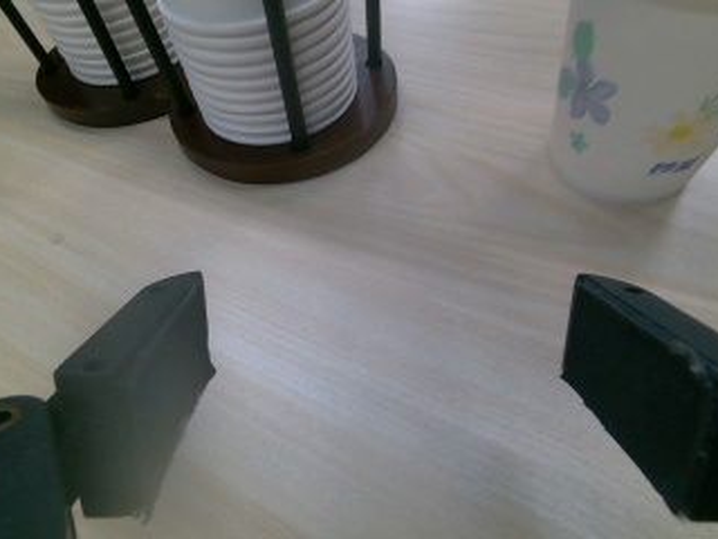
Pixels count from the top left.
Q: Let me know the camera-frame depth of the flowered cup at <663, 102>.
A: roughly 14.3 cm
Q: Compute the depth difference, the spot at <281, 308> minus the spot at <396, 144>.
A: roughly -4.4 cm
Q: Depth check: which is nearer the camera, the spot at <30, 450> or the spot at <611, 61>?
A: the spot at <30, 450>
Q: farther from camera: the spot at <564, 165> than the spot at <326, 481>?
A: yes
